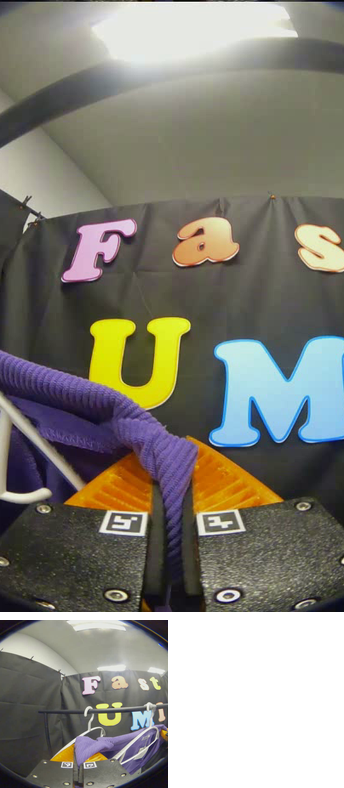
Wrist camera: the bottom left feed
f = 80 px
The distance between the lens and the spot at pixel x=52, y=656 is 147.9 cm.
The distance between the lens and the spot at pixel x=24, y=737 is 51.4 cm.
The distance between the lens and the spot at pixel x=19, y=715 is 53.4 cm.
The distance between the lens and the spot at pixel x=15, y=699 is 51.4 cm.
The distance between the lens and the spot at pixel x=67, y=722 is 99.8 cm.
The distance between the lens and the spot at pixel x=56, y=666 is 160.6 cm.
